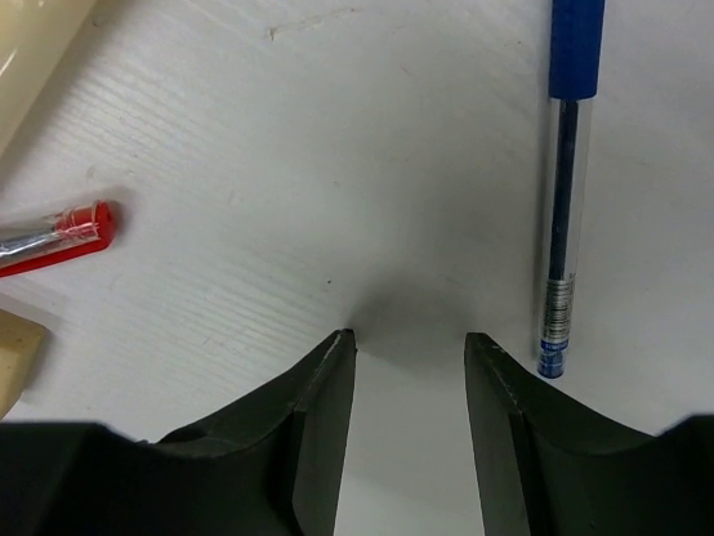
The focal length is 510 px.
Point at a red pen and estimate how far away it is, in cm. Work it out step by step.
Location: (81, 231)
Opposite edges: (49, 217), (61, 261)
Apparent span = √((61 − 49)² + (261 − 217)²) = 46 px
True span ≈ 1.2 cm
Distance = focal length × true span / apparent span = 510 × 1.2 / 46 = 13.3 cm
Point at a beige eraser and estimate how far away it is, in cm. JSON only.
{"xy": [21, 336], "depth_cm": 13.9}
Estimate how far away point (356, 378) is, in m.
0.161
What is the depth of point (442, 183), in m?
0.127
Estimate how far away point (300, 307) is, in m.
0.145
